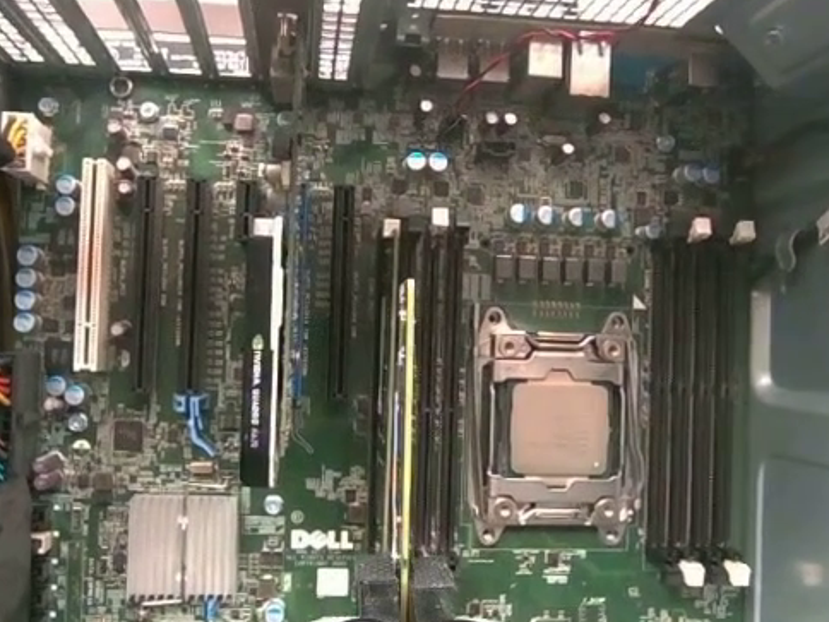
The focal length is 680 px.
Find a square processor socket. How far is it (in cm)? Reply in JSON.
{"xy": [559, 420], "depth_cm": 29.2}
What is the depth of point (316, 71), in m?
0.273
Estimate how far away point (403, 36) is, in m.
0.272
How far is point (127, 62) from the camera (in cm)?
27.4
